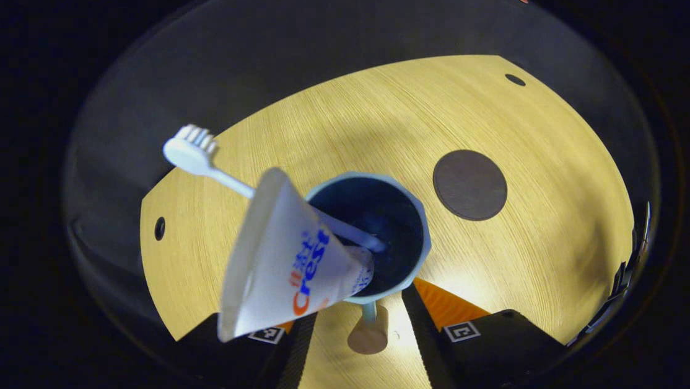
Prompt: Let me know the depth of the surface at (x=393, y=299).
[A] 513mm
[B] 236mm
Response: [B]

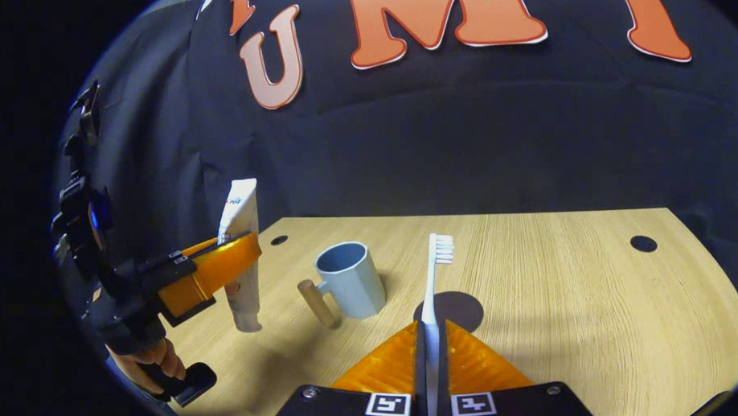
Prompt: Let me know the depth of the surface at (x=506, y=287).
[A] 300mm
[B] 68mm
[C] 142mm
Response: [A]

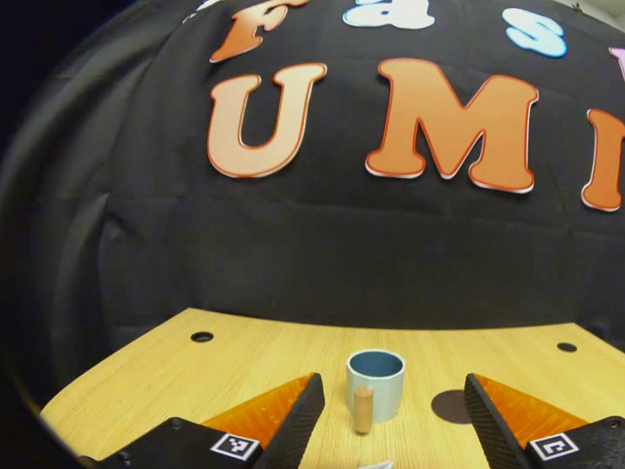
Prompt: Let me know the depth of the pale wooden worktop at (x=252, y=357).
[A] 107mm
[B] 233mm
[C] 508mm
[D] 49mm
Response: [C]

